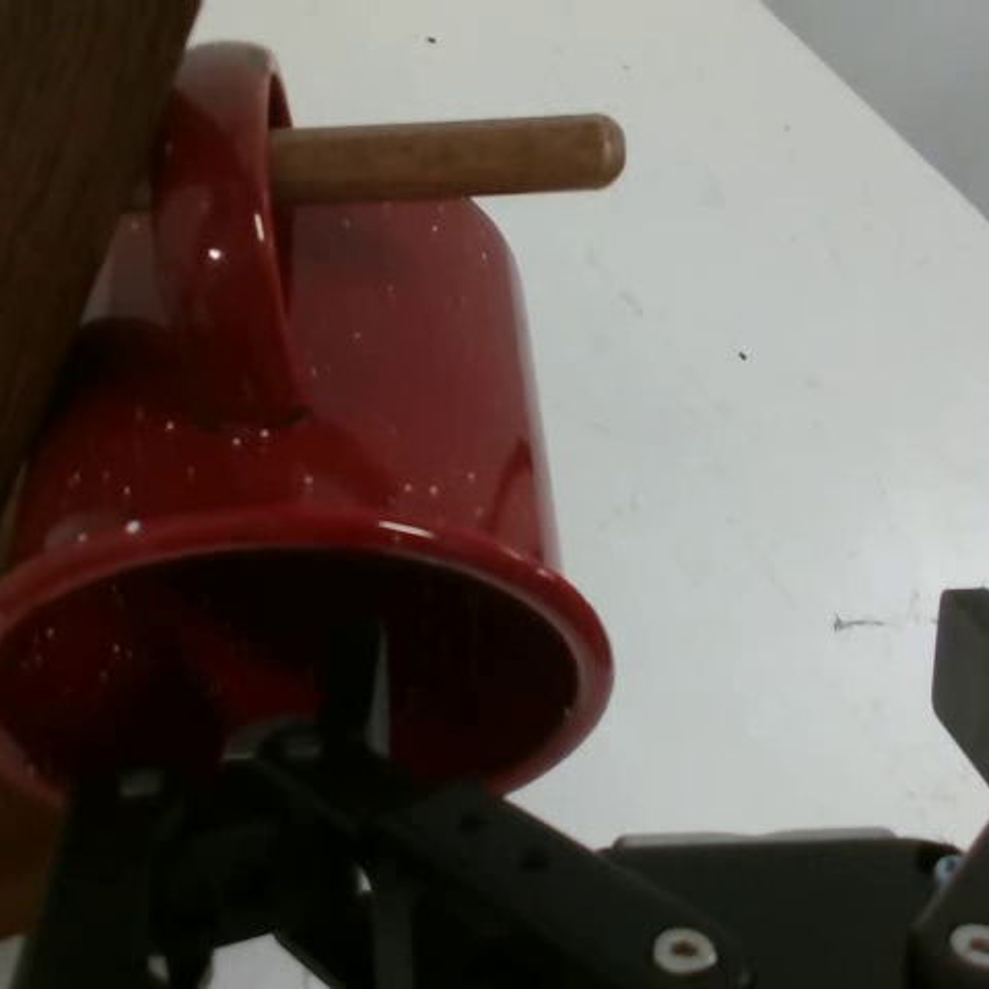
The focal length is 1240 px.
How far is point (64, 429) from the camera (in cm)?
17.4
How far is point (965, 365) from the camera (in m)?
0.506
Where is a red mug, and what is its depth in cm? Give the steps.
Position in the image: (287, 452)
Endpoints: (64, 388), (580, 596)
Apparent size = √((580 - 64)² + (596 - 388)²) = 556 px
True size ≈ 7.8 cm
Distance = focal length × true size / apparent size = 1240 × 7.8 / 556 = 17.4 cm
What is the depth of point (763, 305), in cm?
46.0
